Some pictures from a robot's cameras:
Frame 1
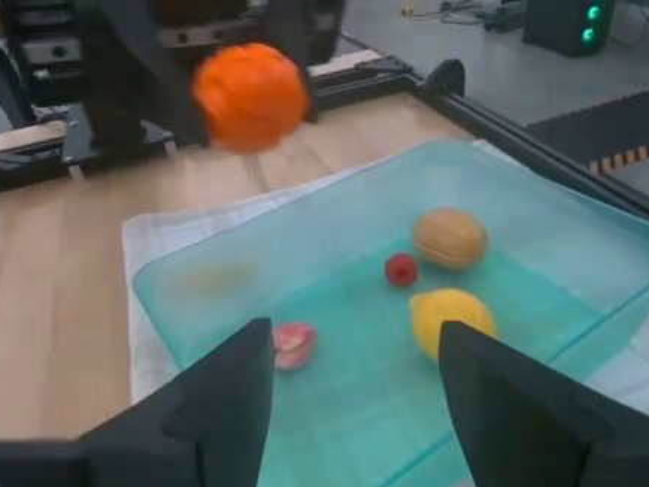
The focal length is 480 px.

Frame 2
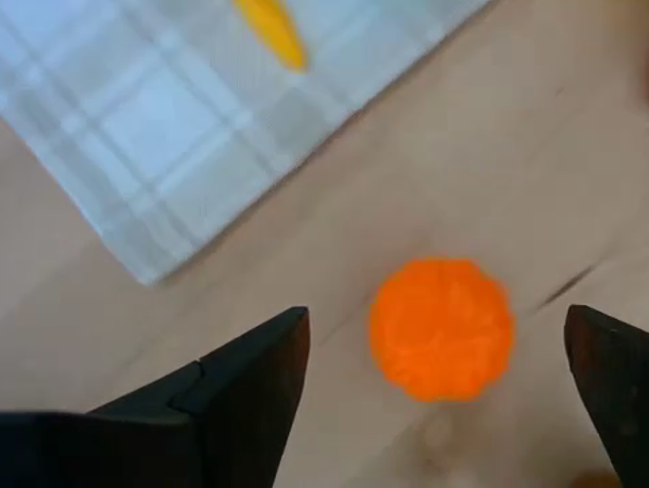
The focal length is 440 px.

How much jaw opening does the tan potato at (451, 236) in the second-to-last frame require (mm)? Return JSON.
{"answer_mm": 51}
